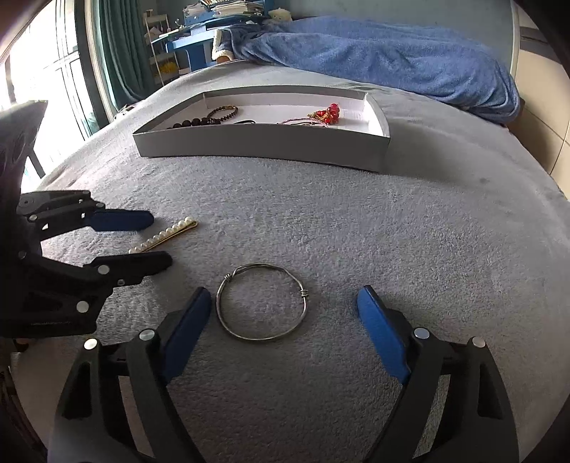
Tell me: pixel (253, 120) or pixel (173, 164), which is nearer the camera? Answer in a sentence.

Of pixel (173, 164) and pixel (253, 120), the one nearer the lens is pixel (173, 164).

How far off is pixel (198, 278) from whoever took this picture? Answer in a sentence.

In camera coordinates, pixel (198, 278) has a depth of 12.1 cm.

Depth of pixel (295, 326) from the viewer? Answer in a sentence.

The distance between the camera and pixel (295, 326) comes out to 10.1 cm.

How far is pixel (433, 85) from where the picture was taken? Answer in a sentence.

Pixel (433, 85) lies at roughly 51.4 cm from the camera.

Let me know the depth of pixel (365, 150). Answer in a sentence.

From the viewpoint of this photo, pixel (365, 150) is 17.1 cm away.

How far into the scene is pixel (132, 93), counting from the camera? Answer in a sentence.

Relative to the camera, pixel (132, 93) sits at a depth of 126.4 cm.

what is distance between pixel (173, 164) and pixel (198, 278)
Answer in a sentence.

The distance from pixel (173, 164) to pixel (198, 278) is 15.5 cm.

